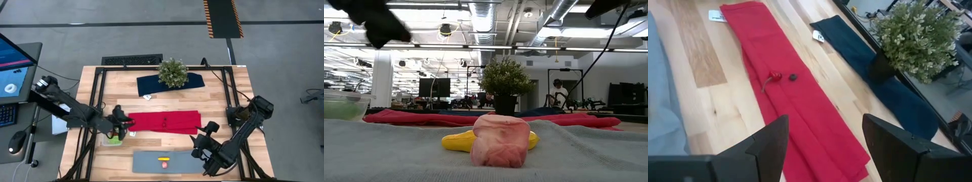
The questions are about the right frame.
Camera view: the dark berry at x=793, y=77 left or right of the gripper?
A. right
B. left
B
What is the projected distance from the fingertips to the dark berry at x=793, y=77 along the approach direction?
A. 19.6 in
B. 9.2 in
B
